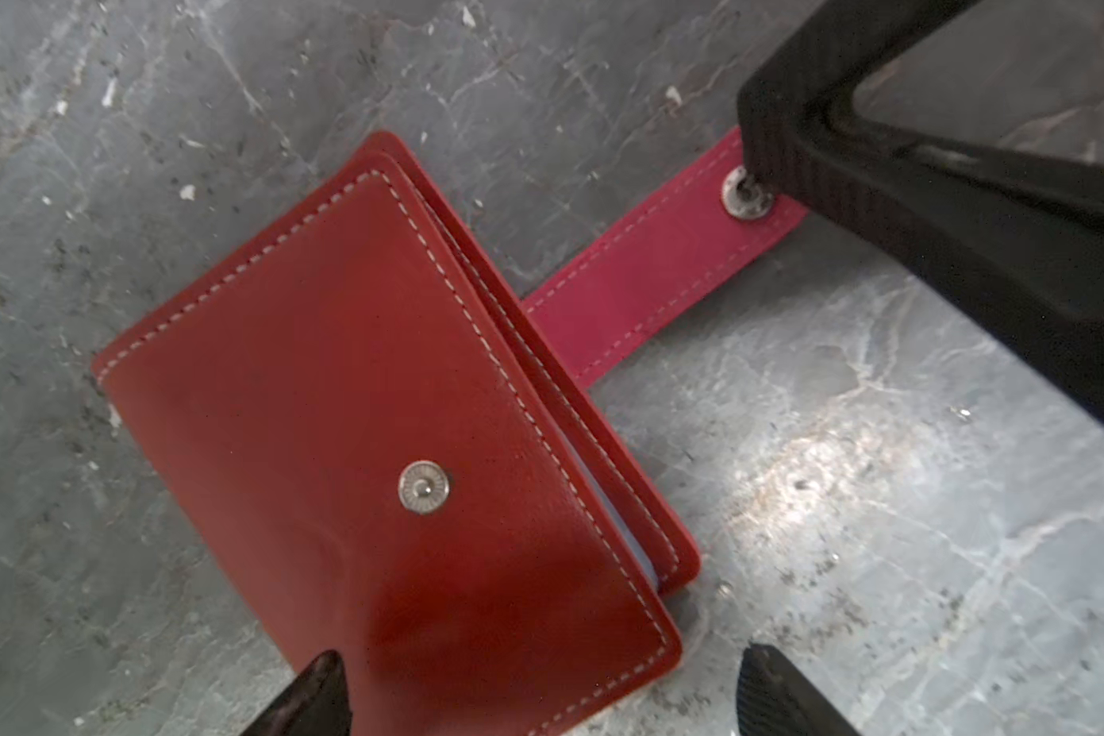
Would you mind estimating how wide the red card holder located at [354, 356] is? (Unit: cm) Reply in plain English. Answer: A gripper closing on the red card holder located at [354, 356] needs an opening of about 10.1 centimeters.
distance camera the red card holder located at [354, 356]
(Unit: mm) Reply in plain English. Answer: In camera coordinates, the red card holder located at [354, 356] has a depth of 95 millimeters.
